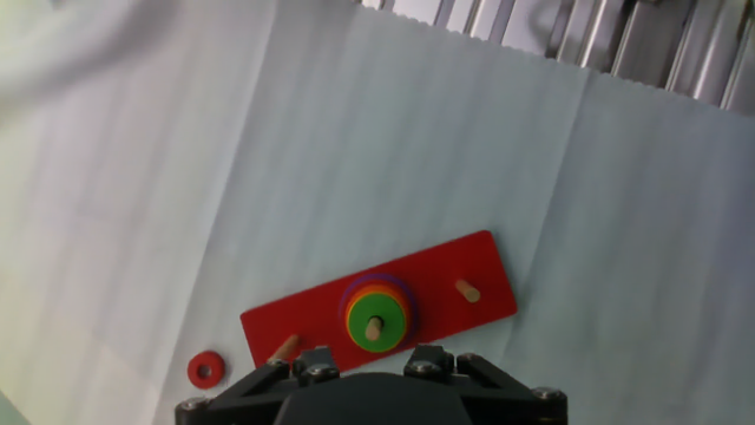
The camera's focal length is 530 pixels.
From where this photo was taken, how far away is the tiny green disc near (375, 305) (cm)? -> about 32.4 cm
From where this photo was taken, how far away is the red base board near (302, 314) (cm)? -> about 35.8 cm
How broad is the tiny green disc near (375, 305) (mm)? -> about 34 mm
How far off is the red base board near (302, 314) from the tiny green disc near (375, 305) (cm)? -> about 6.1 cm
